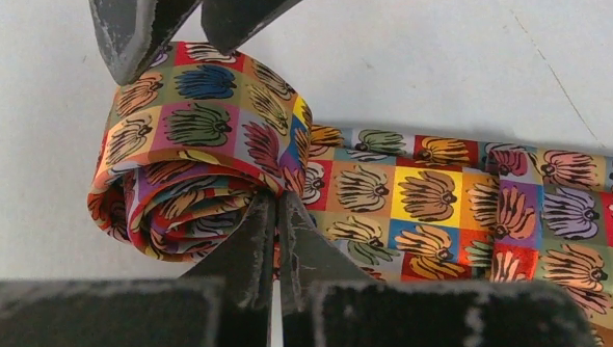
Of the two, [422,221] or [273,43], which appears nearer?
[422,221]

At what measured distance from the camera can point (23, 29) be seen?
0.21 meters

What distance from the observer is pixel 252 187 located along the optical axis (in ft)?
0.45

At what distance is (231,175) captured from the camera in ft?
0.45

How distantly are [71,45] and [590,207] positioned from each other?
8.81 inches

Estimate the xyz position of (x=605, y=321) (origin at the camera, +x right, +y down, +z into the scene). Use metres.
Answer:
(0.094, 0.046, 0.146)

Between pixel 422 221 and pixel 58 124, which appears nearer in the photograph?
pixel 422 221

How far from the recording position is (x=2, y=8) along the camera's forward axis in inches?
8.36

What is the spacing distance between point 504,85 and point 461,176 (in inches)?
1.88

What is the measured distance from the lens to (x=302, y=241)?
0.10 meters

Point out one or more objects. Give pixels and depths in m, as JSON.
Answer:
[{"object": "coil", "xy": [190, 147], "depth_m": 0.122}]

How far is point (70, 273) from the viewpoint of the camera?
0.561ft

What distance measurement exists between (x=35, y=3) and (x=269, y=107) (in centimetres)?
15.5

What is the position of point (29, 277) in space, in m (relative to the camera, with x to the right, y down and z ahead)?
(-0.112, 0.042, 0.176)

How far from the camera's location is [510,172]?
15.1cm

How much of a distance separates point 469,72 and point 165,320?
0.577 ft

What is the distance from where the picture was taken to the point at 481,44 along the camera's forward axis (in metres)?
0.19

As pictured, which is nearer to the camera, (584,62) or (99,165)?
(99,165)
